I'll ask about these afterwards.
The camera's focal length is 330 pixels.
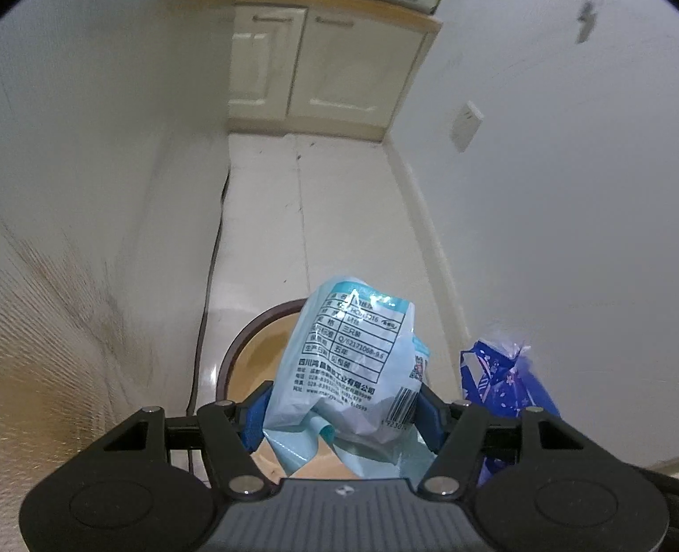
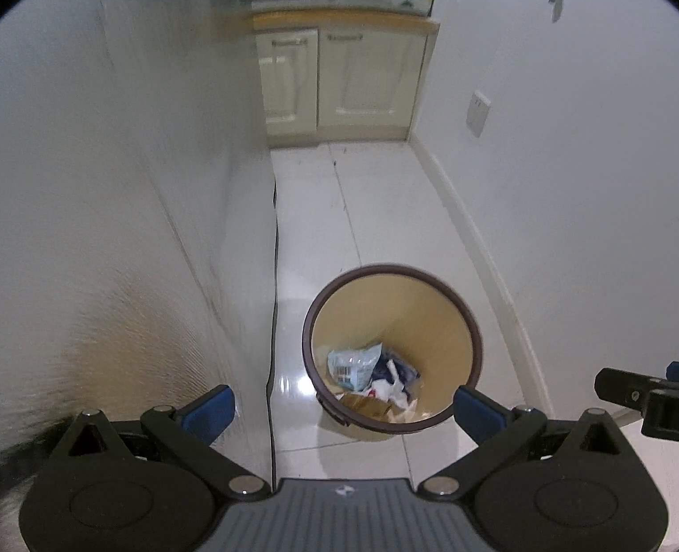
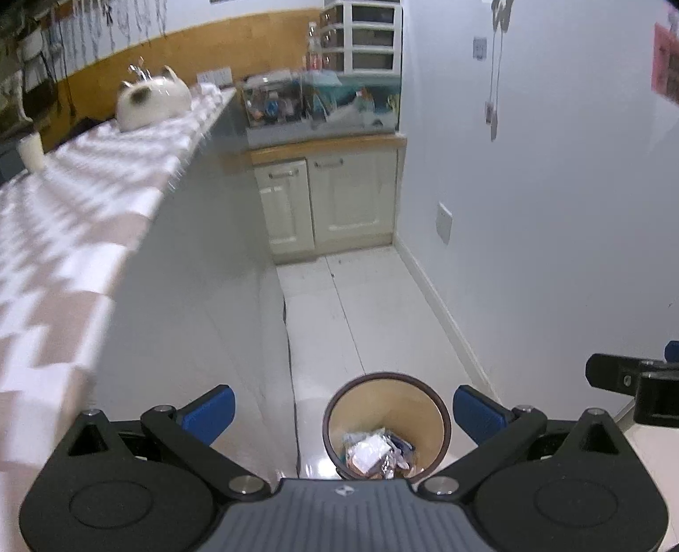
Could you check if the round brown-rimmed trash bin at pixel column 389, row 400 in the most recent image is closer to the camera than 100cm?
yes
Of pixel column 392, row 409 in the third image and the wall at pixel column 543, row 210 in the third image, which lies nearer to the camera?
The wall at pixel column 543, row 210 in the third image is the nearer one.
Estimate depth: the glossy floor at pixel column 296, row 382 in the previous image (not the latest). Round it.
About 63cm.
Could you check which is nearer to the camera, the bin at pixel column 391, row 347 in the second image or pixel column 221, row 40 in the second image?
Pixel column 221, row 40 in the second image is the nearer one.
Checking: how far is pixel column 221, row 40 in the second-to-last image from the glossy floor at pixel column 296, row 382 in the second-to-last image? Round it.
It's about 61cm.
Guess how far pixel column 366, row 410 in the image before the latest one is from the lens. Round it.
It's about 55cm away.
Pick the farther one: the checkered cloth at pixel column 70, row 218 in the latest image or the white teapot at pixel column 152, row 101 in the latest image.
The white teapot is the farther one.
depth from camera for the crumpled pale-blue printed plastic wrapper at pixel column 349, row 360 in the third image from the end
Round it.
12cm, roughly.
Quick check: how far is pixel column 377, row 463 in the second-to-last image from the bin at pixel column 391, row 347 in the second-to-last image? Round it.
About 23cm.
